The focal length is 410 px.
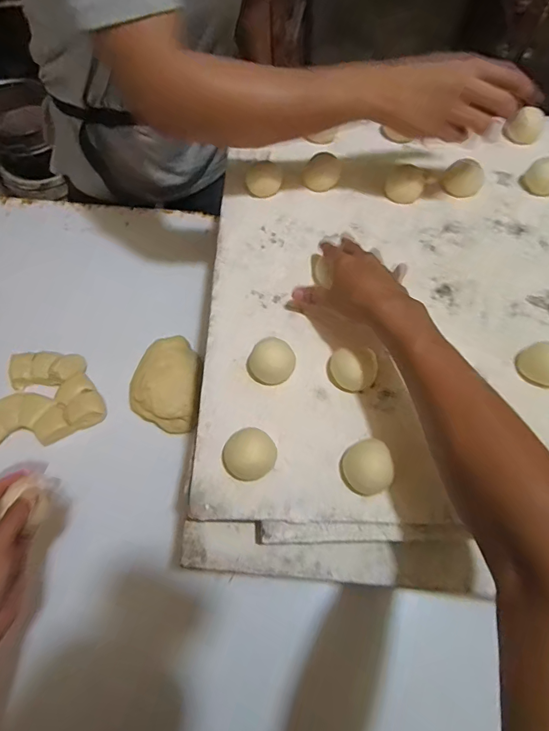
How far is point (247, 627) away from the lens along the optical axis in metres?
0.54

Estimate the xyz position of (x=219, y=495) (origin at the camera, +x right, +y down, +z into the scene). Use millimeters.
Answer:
(-52, 123, 391)

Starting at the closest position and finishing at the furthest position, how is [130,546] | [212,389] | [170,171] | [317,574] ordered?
1. [317,574]
2. [212,389]
3. [130,546]
4. [170,171]

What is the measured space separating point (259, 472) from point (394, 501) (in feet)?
0.42

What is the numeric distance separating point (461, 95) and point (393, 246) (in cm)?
16.4

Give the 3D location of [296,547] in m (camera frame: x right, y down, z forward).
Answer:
(0.021, 0.176, 0.400)

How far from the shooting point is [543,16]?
38.93 inches

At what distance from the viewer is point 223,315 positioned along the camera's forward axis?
47.8 centimetres

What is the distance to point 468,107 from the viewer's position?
436 millimetres

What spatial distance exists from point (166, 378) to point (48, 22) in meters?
0.53

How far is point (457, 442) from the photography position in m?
0.28

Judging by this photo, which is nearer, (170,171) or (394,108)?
(394,108)

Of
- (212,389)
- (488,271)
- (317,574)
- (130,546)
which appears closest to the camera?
(317,574)

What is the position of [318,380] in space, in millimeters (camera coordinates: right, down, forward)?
(47, 16, 438)

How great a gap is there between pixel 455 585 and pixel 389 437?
0.472 feet

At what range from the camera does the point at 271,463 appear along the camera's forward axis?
15.69 inches

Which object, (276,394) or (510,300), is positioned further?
(510,300)

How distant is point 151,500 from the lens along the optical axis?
634 mm

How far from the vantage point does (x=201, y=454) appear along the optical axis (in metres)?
0.41

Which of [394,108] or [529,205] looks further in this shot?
[529,205]

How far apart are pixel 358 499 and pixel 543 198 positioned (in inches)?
18.20

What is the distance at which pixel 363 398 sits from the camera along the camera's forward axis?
1.409ft

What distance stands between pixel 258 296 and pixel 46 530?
16.86 inches
